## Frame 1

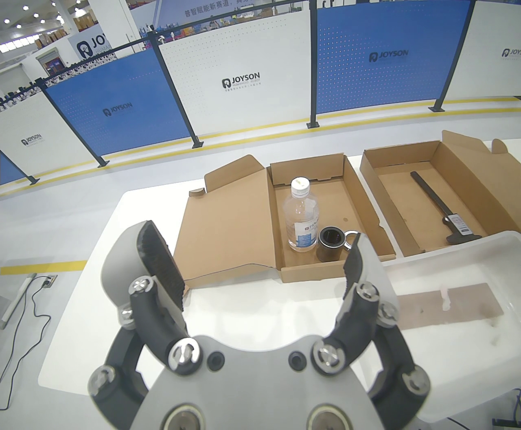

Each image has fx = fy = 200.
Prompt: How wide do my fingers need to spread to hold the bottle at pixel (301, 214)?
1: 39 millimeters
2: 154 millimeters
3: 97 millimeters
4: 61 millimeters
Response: 4: 61 millimeters

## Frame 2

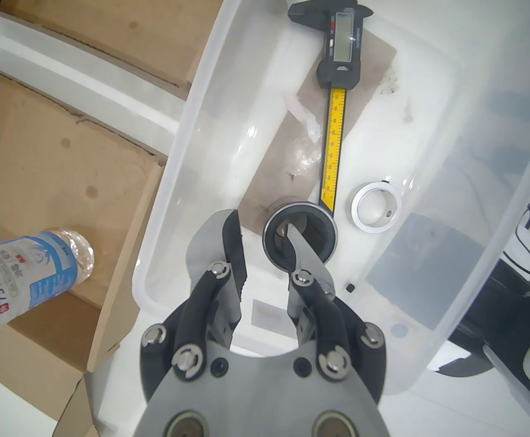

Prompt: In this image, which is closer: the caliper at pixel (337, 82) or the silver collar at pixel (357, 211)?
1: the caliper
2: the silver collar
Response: 1: the caliper

